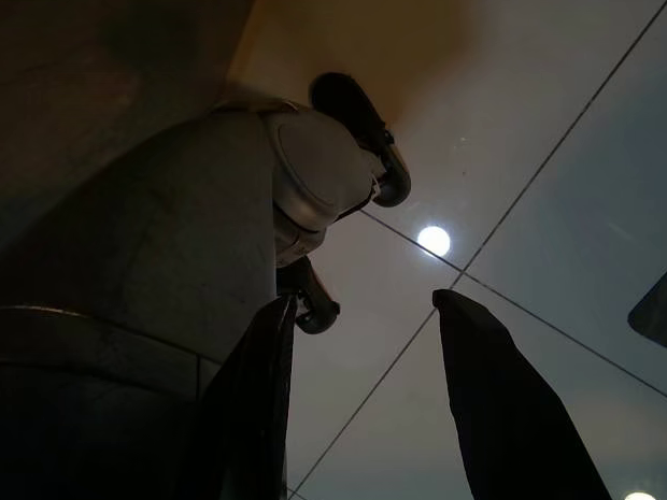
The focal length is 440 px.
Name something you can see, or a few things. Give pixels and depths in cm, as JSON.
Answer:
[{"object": "tiled floor", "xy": [505, 119], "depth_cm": 52.9}]

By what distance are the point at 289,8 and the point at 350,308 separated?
16.33 inches

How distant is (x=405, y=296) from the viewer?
0.64m

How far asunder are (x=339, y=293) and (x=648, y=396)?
46.0 cm

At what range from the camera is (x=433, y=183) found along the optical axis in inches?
22.39

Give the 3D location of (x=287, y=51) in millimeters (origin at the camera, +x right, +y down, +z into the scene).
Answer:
(-58, -253, 547)

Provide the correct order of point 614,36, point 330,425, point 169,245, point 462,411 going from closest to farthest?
point 462,411 → point 169,245 → point 614,36 → point 330,425

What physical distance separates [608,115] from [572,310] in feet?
0.83

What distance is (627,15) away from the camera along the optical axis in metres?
0.47

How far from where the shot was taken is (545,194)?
54.6 cm

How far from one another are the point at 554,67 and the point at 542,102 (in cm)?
4.0

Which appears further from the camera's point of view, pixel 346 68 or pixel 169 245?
pixel 346 68

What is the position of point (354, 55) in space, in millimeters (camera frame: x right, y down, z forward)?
(26, -242, 536)

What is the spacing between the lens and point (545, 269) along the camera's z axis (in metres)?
0.57

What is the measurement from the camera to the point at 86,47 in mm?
297

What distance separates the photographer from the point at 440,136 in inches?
21.60

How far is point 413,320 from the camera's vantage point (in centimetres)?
65.5

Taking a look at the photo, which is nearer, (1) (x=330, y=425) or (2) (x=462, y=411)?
(2) (x=462, y=411)
